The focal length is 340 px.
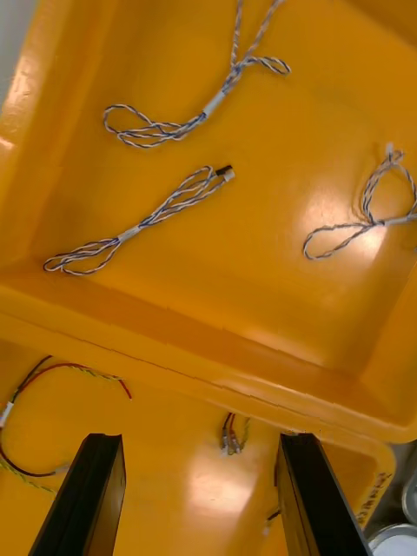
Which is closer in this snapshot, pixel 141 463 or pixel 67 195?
pixel 67 195

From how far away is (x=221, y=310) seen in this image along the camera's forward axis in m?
0.283

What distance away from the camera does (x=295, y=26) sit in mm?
248

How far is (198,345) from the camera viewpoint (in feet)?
0.777

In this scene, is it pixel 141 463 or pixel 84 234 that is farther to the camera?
pixel 141 463

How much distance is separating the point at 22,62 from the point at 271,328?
24.6 cm

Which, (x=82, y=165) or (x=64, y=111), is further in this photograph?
(x=82, y=165)

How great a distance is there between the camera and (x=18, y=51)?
0.746 ft

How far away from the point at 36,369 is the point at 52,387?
0.064ft

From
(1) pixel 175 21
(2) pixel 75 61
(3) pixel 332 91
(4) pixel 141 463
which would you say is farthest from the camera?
(4) pixel 141 463

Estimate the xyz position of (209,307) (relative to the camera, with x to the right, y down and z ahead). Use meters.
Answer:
(0.007, 0.024, 0.281)

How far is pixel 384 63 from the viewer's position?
262 millimetres

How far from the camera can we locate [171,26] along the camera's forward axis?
0.774 feet

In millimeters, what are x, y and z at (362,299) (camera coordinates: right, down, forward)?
(141, 19, 299)

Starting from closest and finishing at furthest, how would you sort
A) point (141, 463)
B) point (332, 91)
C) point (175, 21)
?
point (175, 21), point (332, 91), point (141, 463)

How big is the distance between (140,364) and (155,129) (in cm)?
16.4

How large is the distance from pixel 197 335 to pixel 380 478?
0.178 m

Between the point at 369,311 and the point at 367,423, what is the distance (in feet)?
0.321

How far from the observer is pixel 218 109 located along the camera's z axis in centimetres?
25.1

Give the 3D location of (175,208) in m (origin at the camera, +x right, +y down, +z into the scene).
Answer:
(-0.019, -0.053, 0.260)

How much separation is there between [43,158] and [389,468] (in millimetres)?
332

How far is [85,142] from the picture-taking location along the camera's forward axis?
0.243 m

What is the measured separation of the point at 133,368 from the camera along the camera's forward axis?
215mm
